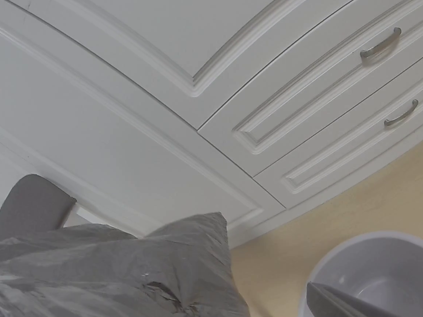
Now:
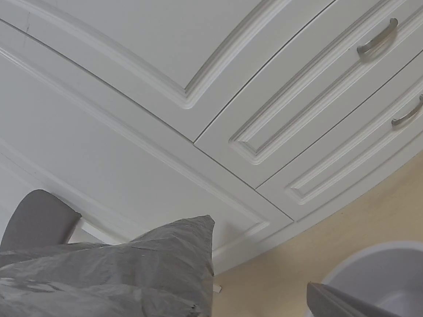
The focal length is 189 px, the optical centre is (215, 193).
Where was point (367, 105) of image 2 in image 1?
[363, 106]
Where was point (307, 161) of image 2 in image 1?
[304, 154]
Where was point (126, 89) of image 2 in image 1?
[133, 74]
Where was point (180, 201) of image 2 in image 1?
[179, 187]
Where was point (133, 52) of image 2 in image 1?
[143, 36]
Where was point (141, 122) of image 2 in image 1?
[146, 108]
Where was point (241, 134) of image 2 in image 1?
[245, 124]
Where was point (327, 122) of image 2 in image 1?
[325, 119]
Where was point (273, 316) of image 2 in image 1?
[264, 298]
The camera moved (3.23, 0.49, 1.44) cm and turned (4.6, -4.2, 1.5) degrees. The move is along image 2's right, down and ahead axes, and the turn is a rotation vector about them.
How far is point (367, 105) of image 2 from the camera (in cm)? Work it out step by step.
Same point in image 1: (363, 106)
Lens distortion: too large to triangulate
Depth ≈ 29.3 cm
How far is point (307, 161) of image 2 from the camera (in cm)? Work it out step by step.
Same point in image 1: (304, 154)
Lens distortion: too large to triangulate
Depth ≈ 39.2 cm
